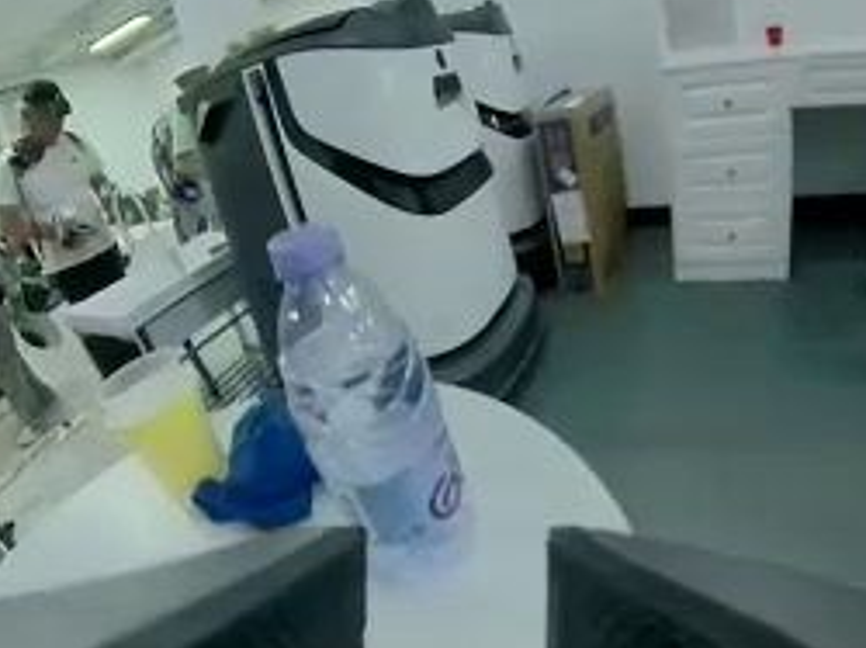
Prompt: In the real world, how wide is the bottle?
Response: That'd be about 0.062 metres.

Prompt: What distance separates the bottle from the camera?
Response: About 0.215 metres from the camera.

